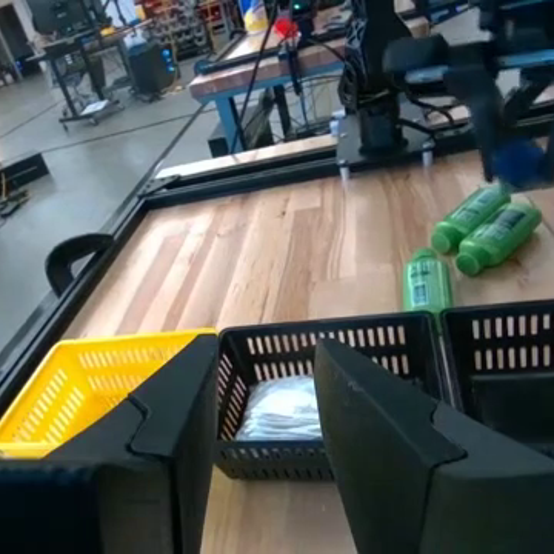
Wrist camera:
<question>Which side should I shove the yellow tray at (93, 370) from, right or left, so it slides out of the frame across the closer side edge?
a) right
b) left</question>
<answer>a) right</answer>
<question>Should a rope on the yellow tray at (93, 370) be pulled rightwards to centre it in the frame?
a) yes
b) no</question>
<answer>a) yes</answer>
